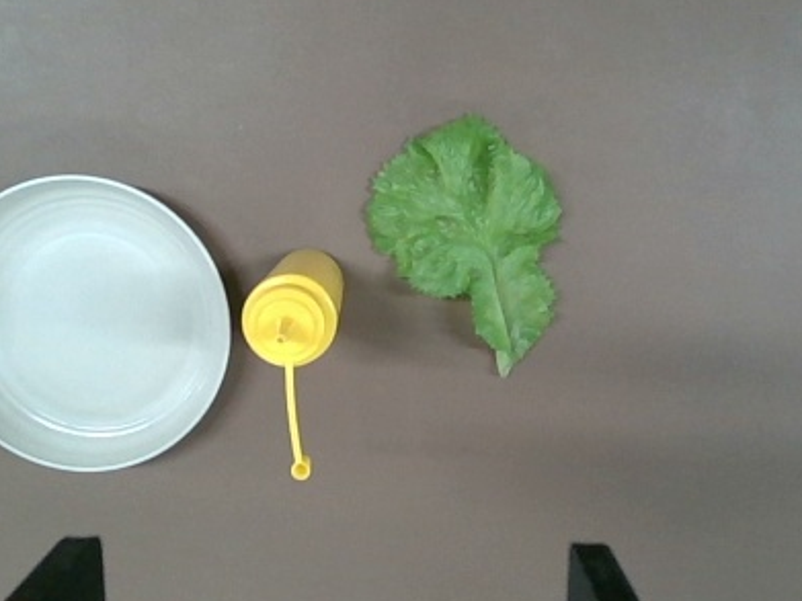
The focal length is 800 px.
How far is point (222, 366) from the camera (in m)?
0.522
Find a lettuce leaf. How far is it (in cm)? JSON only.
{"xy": [464, 216], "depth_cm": 51.6}
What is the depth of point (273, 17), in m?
0.516
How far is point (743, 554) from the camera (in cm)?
56.3
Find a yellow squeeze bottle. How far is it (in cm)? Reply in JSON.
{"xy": [292, 310], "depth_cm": 38.6}
